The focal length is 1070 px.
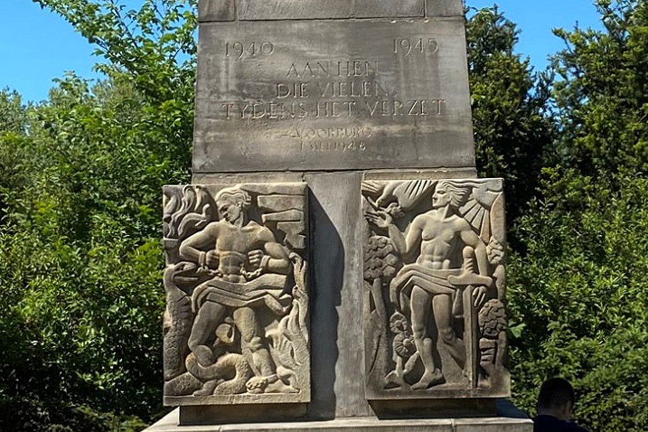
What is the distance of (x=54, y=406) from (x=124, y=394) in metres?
1.03

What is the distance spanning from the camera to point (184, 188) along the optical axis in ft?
20.6

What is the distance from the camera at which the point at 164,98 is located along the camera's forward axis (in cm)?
1359

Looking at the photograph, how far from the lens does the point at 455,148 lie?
6437 millimetres

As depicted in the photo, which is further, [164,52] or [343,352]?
[164,52]

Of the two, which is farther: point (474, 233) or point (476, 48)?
point (476, 48)

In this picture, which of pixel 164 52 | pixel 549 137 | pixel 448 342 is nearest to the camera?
pixel 448 342

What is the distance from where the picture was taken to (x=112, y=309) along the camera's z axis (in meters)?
11.1

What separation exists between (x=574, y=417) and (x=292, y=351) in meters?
4.88

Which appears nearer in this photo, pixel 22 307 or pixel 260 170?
pixel 260 170

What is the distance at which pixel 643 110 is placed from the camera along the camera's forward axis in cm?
1989

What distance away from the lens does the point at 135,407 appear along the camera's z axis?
10.8m

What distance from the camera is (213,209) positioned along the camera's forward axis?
20.5ft

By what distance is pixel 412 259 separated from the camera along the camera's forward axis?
623cm

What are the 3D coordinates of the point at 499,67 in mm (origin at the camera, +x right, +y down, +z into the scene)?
(3508, -2975, 21295)

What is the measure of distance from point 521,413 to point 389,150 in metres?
1.76

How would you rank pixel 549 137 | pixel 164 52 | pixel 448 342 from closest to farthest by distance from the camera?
pixel 448 342, pixel 164 52, pixel 549 137

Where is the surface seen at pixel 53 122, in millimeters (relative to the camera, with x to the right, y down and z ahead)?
(-3784, -1310, 14965)

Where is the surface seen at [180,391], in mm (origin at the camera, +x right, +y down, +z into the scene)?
(-825, 1009, 6164)

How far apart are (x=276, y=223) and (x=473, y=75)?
661 inches

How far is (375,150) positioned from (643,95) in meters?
15.1

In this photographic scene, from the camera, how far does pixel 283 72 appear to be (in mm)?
6537

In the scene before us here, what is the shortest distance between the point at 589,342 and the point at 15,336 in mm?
5758
